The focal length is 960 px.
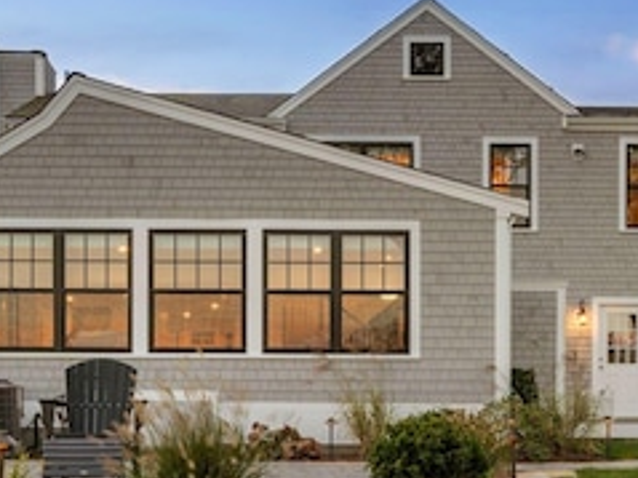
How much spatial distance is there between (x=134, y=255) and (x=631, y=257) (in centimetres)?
882

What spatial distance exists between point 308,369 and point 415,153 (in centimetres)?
570

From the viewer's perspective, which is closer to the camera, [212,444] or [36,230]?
[212,444]

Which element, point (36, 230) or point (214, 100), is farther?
point (214, 100)

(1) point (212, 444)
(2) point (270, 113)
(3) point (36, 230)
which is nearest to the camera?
(1) point (212, 444)

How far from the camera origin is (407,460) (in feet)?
20.8

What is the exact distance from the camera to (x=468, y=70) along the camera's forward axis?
16.7 m

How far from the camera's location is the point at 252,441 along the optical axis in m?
6.11

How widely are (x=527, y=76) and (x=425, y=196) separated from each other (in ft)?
17.5

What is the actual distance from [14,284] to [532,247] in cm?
869

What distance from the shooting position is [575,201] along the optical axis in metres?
16.6

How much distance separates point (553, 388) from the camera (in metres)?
15.4

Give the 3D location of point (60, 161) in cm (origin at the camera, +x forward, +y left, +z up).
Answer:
(1230, 332, 98)

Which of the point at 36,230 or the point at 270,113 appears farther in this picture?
the point at 270,113

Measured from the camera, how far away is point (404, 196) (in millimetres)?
12368

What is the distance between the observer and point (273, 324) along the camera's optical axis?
40.2 feet

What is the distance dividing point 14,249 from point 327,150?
13.7ft

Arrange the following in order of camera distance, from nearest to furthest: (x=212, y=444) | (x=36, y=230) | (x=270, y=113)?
(x=212, y=444), (x=36, y=230), (x=270, y=113)

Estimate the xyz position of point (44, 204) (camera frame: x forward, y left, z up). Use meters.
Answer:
(12.22, 3.51, 0.43)

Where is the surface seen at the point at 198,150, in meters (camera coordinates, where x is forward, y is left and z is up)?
(12.40, 1.55, 1.12)

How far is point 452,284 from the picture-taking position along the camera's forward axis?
40.3 ft

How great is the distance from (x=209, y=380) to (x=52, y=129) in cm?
380

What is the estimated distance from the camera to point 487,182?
16483 mm
